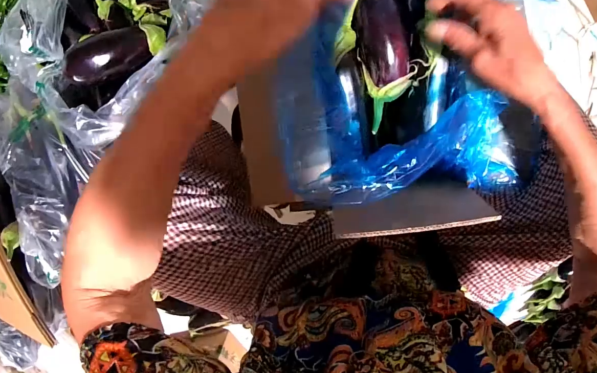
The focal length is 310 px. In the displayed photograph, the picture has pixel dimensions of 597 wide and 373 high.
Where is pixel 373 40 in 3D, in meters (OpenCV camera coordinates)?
(0.089, -0.172, 0.335)

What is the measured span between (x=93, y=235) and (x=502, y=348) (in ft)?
1.140

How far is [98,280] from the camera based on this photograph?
0.193 m

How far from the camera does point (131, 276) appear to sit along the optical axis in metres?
0.215

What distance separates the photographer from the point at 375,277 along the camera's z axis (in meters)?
0.367

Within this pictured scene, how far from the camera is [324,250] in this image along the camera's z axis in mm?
422

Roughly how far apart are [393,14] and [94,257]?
1.261ft

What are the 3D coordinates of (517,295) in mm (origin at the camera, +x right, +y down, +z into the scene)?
(670, 347, 752)

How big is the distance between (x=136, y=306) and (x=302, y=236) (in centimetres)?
24.2

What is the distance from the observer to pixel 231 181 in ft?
1.366

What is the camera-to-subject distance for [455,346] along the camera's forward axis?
0.227 meters

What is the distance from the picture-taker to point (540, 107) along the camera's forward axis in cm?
19.9

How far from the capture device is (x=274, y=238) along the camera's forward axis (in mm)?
393

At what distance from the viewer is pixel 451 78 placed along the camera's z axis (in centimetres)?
33.8

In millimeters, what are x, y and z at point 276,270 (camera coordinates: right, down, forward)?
(-30, 111, 404)
